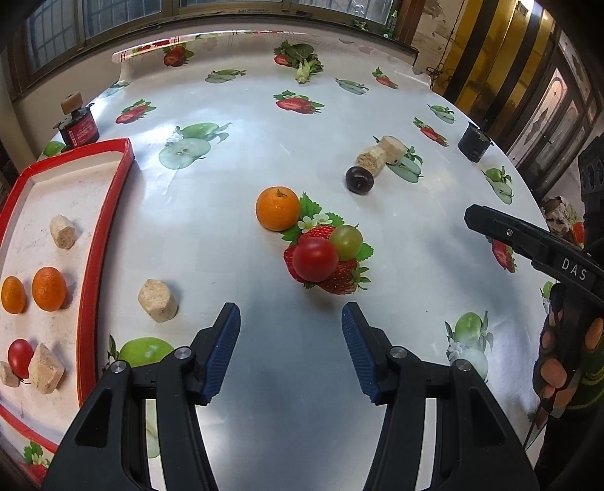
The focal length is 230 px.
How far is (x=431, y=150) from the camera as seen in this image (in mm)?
308

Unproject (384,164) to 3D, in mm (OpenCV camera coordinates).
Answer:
(106, -94, 236)

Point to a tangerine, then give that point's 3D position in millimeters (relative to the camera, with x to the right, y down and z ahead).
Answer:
[278, 209], at (-9, -28, 166)

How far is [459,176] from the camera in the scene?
0.29 meters

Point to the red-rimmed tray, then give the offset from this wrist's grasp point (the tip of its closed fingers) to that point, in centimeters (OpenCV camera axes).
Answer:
(102, 264), offset (-15.7, -2.0, 1.7)

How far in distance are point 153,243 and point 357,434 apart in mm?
208

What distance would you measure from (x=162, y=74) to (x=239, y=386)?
23.29 inches

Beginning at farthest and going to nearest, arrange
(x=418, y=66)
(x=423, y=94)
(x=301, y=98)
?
(x=418, y=66) → (x=423, y=94) → (x=301, y=98)

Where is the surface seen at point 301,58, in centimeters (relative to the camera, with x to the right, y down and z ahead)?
(2.4, -41.5, 38.6)

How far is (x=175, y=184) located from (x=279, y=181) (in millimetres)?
102

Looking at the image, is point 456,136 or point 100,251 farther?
point 456,136

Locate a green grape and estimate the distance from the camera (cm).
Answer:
[346,242], 16.7 cm

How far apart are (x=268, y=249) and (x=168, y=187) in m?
0.12

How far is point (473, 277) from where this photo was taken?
7.56 inches

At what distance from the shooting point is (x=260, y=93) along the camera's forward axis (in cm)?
31.9

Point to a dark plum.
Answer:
[359,180]

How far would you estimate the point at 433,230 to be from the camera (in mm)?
215

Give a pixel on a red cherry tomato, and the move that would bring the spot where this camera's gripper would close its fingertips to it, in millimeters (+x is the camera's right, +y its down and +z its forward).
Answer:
(315, 259), offset (16, -27, 17)

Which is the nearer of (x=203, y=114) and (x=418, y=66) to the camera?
(x=203, y=114)

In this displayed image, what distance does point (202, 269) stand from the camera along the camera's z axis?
16.1cm

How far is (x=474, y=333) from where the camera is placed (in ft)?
0.53

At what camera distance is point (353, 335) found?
94mm
